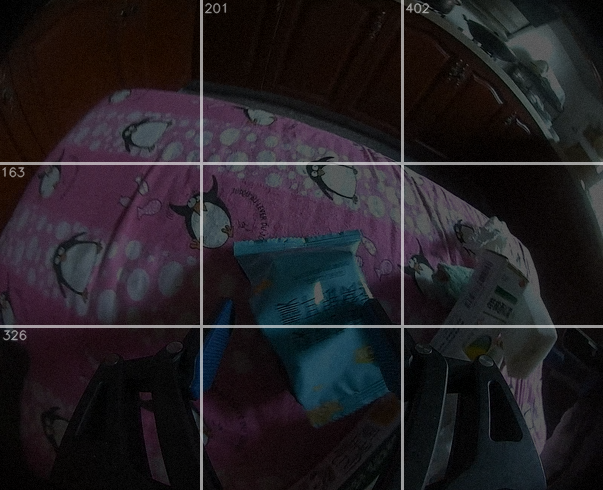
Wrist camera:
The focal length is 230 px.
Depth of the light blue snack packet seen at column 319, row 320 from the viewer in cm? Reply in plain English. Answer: 11.4 centimeters or so.
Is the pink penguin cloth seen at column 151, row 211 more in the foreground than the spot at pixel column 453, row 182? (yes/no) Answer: Yes.
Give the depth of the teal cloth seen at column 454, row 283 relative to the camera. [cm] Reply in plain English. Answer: Estimated at 15.5 centimeters.
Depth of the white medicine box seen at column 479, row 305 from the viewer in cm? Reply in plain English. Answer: 12.7 centimeters from the camera.
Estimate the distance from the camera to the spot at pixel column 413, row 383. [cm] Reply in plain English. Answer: It's 6.3 centimeters away.
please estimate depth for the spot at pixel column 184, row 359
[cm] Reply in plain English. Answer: Estimated at 6.9 centimeters.
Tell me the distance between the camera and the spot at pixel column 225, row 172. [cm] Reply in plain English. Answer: Looks like 17.8 centimeters.
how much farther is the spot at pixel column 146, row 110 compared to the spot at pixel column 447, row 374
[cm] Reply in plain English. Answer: That's about 12.4 centimeters.
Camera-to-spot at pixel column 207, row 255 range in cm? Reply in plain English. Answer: It's about 15.0 centimeters away.
